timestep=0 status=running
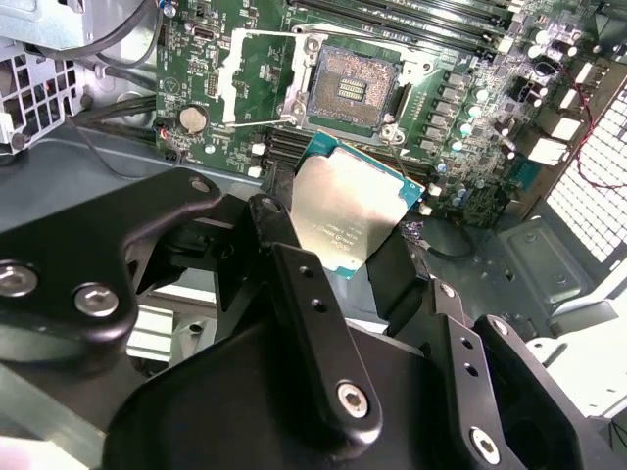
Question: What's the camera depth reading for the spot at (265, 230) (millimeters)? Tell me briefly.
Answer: Approximately 99mm.

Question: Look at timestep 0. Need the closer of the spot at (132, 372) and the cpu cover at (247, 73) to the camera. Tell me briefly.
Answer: The spot at (132, 372) is the nearer one.

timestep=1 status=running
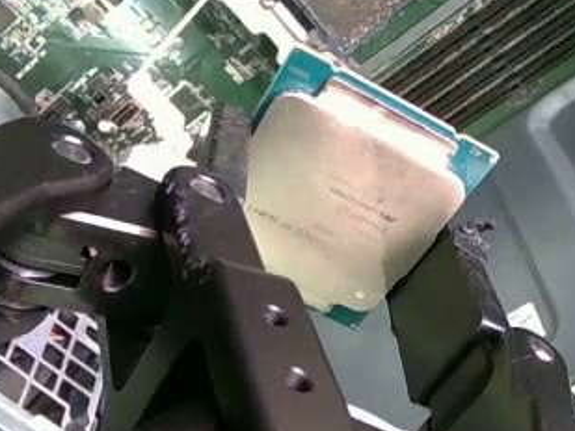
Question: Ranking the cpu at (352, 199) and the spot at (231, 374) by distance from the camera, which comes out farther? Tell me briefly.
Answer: The cpu at (352, 199) is further.

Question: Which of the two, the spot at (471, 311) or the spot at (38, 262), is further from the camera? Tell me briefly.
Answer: Probably the spot at (471, 311).

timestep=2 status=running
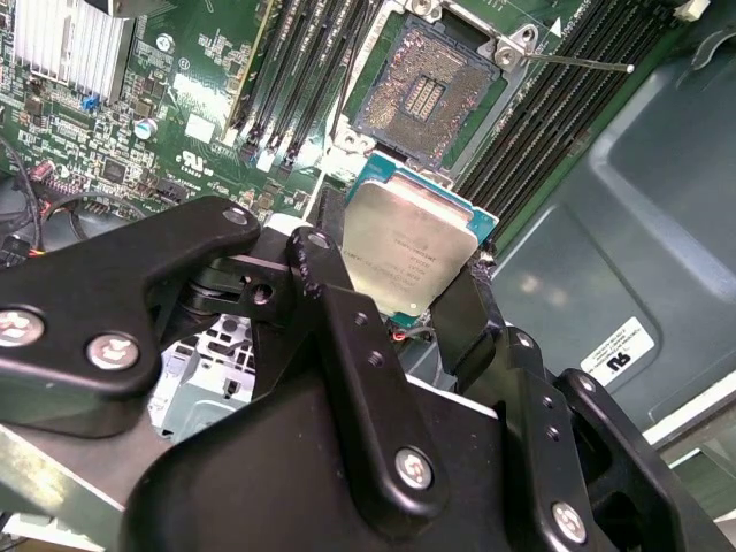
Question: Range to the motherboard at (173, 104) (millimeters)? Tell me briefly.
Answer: 230mm from the camera.

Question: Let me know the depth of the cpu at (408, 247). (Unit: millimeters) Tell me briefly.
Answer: Estimated at 145mm.

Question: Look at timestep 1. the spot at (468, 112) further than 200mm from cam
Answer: Yes.

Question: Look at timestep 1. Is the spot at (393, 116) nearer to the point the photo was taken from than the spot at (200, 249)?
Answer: No.

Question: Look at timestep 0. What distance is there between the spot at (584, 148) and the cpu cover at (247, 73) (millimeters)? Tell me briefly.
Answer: Best guess: 245mm.

